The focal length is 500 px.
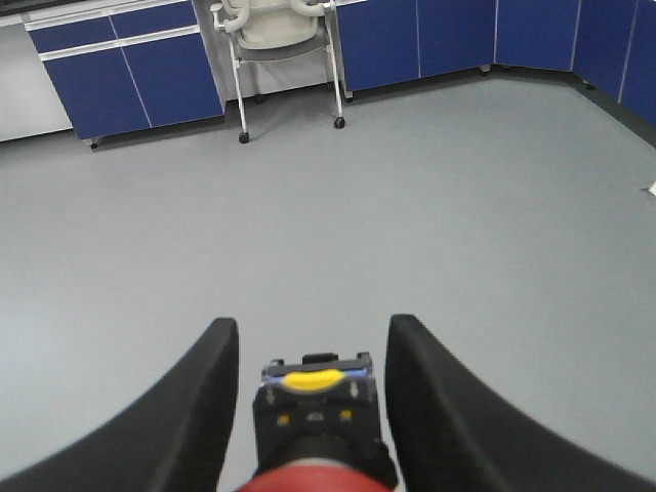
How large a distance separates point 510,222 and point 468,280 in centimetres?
32.5

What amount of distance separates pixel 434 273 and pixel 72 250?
141.0 centimetres

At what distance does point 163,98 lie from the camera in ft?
8.755

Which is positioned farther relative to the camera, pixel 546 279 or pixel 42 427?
pixel 546 279

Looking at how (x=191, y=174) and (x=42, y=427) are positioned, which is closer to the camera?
(x=42, y=427)

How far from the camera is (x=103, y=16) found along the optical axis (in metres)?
2.414

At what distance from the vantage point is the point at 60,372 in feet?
4.930

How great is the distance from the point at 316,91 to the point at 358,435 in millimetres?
2998

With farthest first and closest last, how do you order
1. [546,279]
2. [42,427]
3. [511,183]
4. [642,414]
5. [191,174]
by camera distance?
1. [191,174]
2. [511,183]
3. [546,279]
4. [42,427]
5. [642,414]

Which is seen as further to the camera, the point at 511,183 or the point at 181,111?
the point at 181,111

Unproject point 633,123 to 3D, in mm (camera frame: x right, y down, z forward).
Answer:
(1316, -414, 2113)

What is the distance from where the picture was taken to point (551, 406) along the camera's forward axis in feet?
3.862

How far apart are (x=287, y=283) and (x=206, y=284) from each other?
0.286 m

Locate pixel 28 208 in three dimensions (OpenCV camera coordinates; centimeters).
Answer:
(-134.7, -6.9, 238.8)

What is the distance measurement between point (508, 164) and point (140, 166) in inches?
68.34

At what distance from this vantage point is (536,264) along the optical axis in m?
1.552

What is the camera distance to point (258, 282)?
1.684 meters

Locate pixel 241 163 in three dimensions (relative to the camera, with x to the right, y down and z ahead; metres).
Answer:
(-0.355, -0.285, 2.404)

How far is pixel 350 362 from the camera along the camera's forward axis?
5.68 inches

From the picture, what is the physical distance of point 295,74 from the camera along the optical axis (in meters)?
2.990

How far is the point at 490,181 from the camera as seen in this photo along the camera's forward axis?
194.9 cm

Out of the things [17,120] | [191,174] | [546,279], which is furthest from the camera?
[17,120]

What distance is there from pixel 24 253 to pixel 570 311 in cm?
199.5
